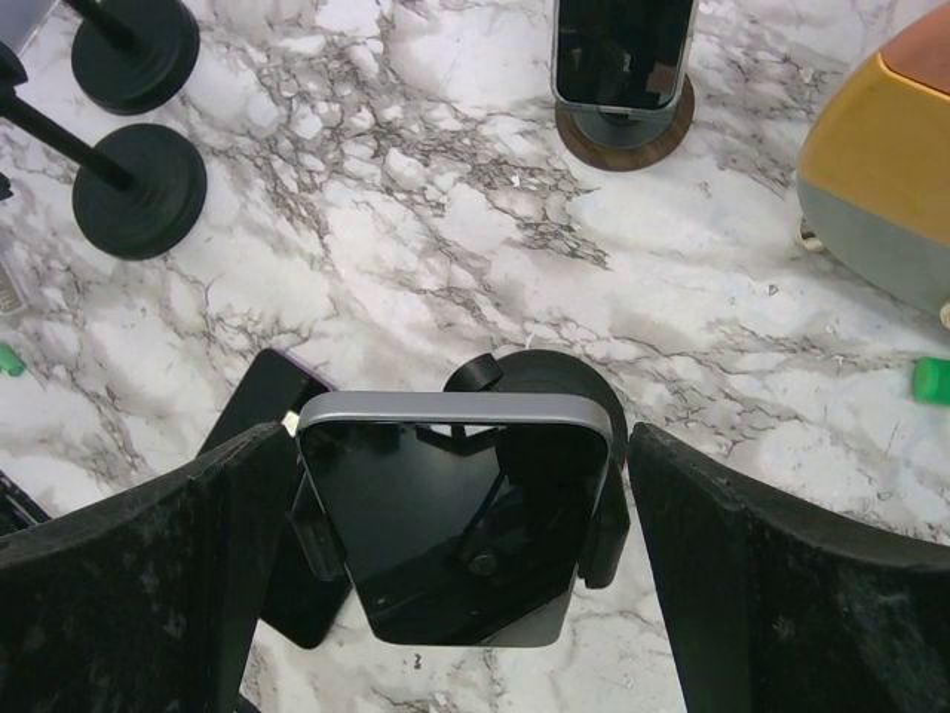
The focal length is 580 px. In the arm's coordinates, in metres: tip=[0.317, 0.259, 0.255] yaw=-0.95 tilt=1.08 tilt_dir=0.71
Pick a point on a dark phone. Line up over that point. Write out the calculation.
Dark phone: pixel (302, 605)
Where the gripper would land: (456, 437)
Offset right in the picture ≈ -0.159 m
Offset up in the picture ≈ -0.090 m
Picture right, in the arm's axes = (cos(yaw), sin(yaw)) = (cos(-0.95), sin(-0.95)) = (0.582, -0.813)
Picture up, in the arm's axes = (-sin(yaw), cos(yaw)) = (0.813, 0.582)
Move = offset right * picture right + offset up * picture up = -0.159 * (0.582, -0.813) + (-0.090) * (0.813, 0.582) = (-0.166, 0.077) m
New position = tip + move = (0.317, 0.259) + (-0.166, 0.077) = (0.151, 0.336) m
Distance to move = sqrt((-0.166)^2 + 0.077^2) = 0.183 m
Lined up to begin with (within 0.02 m)? 0.183 >= 0.02, so no
